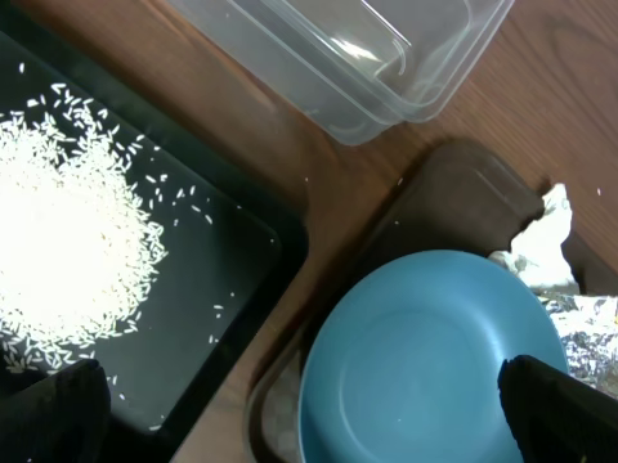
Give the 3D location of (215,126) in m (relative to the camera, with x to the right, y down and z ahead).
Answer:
(-0.067, -0.075, 0.297)

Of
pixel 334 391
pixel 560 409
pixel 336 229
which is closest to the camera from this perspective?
pixel 560 409

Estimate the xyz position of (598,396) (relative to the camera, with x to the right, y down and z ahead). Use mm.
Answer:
(50, 29, 73)

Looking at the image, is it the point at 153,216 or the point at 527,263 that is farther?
the point at 527,263

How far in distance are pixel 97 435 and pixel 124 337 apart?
0.621 feet

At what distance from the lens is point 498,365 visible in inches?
12.94

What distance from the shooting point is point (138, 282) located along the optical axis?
0.270 meters

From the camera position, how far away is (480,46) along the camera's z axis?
0.825 ft

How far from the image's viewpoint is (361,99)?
9.87 inches

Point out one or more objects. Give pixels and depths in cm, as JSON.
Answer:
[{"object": "black tray", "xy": [234, 245], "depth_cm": 29.0}]

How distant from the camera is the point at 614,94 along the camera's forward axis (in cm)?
41.4

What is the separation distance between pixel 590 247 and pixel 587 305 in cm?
8.4

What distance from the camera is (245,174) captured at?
28.3 centimetres

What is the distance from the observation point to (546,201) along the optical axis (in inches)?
13.85

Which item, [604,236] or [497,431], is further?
[604,236]

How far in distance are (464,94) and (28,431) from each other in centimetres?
37.7

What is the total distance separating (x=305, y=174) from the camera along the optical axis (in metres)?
0.313

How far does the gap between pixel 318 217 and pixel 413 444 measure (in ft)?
0.595
